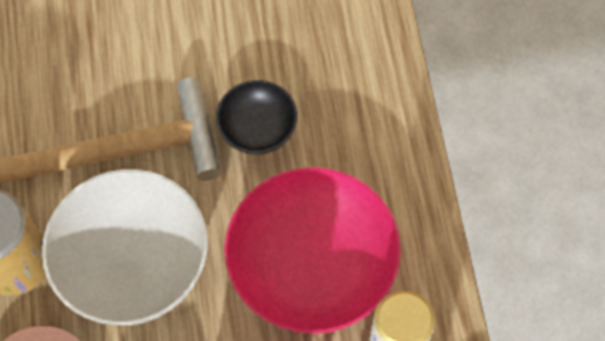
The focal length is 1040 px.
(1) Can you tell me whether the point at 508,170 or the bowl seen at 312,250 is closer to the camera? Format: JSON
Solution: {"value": "bowl seen at 312,250"}
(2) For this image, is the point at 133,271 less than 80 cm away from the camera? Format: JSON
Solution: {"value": false}
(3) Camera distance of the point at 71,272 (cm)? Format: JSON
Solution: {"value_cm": 103.7}
